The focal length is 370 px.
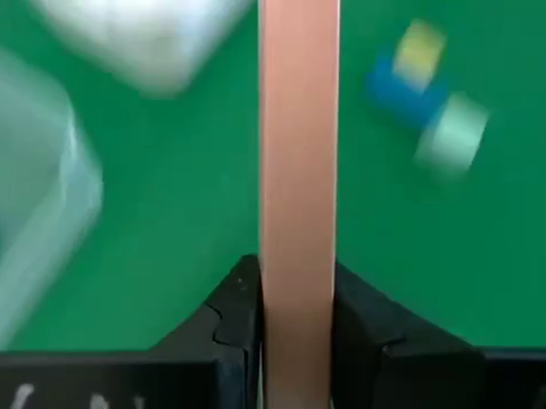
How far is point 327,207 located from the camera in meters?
0.072

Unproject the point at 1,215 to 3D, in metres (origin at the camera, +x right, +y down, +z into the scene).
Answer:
(-0.176, 0.007, 0.227)

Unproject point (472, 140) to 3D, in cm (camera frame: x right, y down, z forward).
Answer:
(14.1, -4.6, 26.9)

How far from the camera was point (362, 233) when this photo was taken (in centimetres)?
25.9

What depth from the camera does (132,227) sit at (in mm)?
236

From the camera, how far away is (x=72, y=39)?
257 mm

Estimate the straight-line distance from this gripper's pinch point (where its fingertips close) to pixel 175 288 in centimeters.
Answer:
14.4

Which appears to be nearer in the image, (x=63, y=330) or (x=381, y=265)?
(x=63, y=330)

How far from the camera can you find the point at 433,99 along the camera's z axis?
0.930 feet

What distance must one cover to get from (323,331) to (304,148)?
1.44 inches

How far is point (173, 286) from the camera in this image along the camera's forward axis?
233mm

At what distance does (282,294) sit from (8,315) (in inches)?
8.64

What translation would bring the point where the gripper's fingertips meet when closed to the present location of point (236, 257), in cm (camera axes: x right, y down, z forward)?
(-2.8, 1.5, 13.2)

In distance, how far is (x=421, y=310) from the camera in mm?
254

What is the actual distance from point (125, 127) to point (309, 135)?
0.213 m

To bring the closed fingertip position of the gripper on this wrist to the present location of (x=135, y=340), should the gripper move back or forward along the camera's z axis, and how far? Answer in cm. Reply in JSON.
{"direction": "forward", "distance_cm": 11.3}

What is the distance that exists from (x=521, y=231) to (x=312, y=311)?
0.267m

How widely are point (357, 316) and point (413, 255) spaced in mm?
211

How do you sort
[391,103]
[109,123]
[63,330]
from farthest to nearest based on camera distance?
[391,103] > [109,123] > [63,330]

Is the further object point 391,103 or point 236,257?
point 391,103

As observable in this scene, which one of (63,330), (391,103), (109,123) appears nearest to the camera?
(63,330)

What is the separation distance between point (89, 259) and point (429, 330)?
22.0cm

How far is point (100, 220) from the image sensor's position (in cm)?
23.4

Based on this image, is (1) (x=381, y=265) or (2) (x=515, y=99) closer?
(1) (x=381, y=265)

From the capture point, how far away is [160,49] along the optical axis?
26.3cm

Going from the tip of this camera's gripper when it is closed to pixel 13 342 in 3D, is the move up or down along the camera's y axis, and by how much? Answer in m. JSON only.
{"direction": "down", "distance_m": 0.064}

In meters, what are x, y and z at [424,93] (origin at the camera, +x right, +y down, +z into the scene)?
(0.114, -0.084, 0.284)
